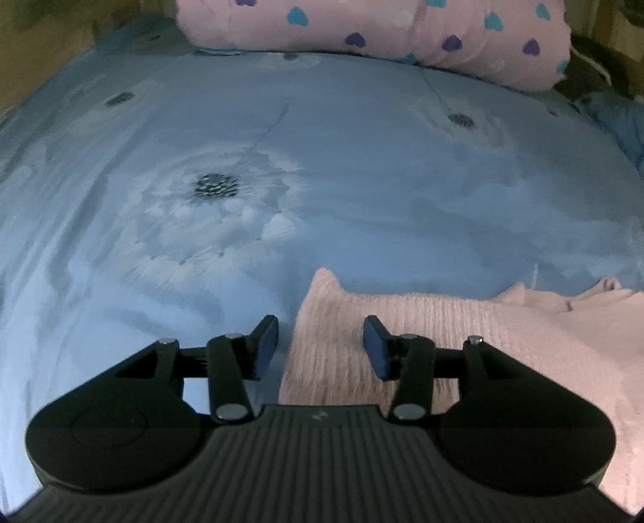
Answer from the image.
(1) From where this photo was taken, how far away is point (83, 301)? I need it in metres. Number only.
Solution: 0.181
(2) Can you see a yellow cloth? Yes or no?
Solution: No.
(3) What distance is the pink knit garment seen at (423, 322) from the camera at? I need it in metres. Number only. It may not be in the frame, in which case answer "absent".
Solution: 0.171
